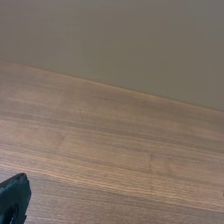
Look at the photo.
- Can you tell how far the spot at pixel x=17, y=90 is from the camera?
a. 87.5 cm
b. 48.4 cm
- b.
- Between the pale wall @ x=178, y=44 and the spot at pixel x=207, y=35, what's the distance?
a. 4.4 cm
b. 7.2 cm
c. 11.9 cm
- b.
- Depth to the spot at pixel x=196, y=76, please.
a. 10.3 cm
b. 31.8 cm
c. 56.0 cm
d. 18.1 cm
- c.
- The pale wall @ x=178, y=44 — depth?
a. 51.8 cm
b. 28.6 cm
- a.
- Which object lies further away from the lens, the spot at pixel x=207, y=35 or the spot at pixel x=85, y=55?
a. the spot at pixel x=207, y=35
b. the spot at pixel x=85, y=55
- b.
